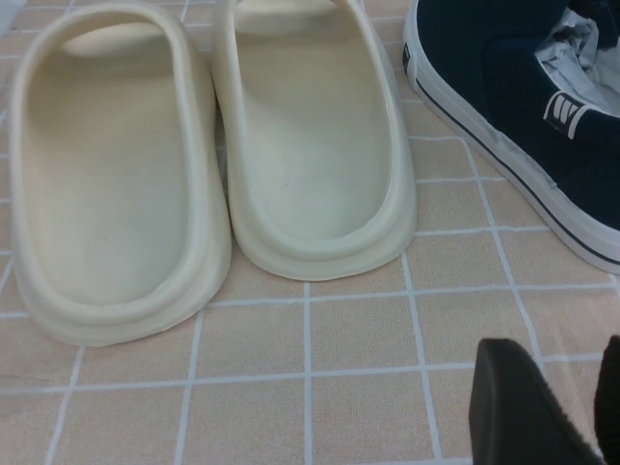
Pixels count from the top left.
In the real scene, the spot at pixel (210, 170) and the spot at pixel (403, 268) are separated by 11 cm, point to point.
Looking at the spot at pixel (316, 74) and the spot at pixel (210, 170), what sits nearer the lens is the spot at pixel (210, 170).
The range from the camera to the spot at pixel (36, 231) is 28 cm.
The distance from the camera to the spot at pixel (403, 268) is 29 cm.
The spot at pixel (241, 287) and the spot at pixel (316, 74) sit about 15 cm from each other.
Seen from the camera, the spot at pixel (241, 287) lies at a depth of 28 cm.
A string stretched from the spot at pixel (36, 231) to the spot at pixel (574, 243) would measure 26 cm.
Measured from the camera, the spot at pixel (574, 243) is 29 cm away.
